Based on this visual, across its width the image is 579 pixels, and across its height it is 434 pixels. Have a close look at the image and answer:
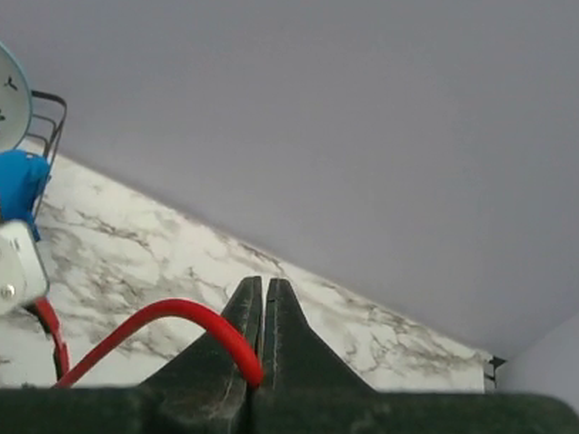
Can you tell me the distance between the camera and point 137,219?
747mm

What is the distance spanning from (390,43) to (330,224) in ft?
0.915

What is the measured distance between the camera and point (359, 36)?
0.574 metres

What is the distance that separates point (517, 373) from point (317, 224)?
38.4 cm

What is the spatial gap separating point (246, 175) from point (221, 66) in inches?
6.36

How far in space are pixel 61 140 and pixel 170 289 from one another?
260mm

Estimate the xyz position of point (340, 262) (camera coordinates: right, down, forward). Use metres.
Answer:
(0.074, 0.066, 0.823)

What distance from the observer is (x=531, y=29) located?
538 millimetres

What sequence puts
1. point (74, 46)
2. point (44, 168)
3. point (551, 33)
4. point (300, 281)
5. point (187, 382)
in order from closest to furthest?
point (187, 382), point (551, 33), point (44, 168), point (74, 46), point (300, 281)

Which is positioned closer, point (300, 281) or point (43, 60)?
point (43, 60)

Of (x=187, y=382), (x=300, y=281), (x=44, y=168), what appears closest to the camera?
(x=187, y=382)

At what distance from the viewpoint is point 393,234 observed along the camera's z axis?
76.4 cm

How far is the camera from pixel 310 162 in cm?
70.5

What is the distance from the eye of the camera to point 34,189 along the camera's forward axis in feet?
1.900

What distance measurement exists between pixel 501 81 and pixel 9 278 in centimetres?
50.6

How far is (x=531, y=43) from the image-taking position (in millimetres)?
546

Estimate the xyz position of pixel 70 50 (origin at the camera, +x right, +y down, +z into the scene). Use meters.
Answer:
(-0.263, -0.199, 0.655)

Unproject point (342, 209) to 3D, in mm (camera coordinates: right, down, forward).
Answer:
(70, -10, 750)

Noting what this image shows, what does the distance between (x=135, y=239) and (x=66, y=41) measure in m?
0.258

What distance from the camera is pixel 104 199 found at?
74.5 cm

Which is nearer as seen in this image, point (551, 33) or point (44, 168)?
point (551, 33)

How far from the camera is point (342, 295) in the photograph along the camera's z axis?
81.2 centimetres

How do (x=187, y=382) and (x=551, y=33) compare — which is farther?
(x=551, y=33)
